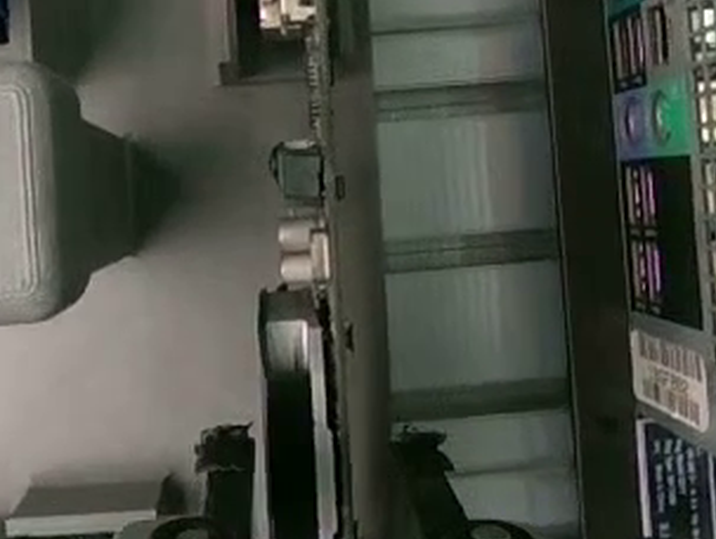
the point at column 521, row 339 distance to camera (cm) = 25.5
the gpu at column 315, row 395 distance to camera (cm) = 16.7
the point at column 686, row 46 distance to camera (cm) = 19.5
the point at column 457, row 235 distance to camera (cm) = 25.1
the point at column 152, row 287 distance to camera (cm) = 23.7
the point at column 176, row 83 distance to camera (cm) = 23.3
